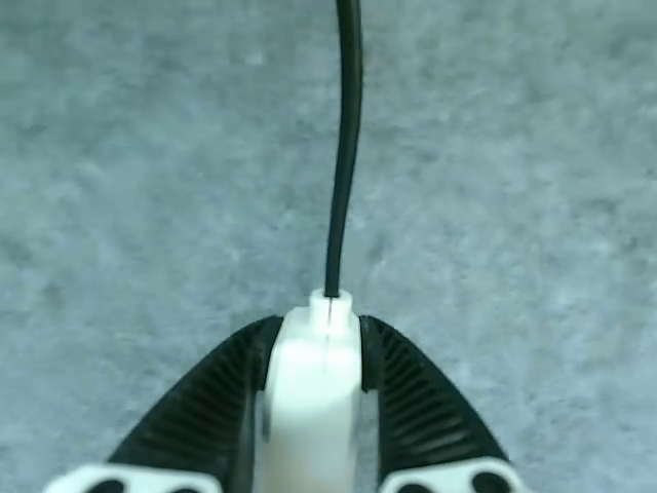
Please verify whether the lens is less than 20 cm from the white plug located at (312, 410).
yes
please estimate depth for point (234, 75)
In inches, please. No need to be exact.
The camera is 5 in from point (234, 75).
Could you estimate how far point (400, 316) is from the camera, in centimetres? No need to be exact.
14 cm.
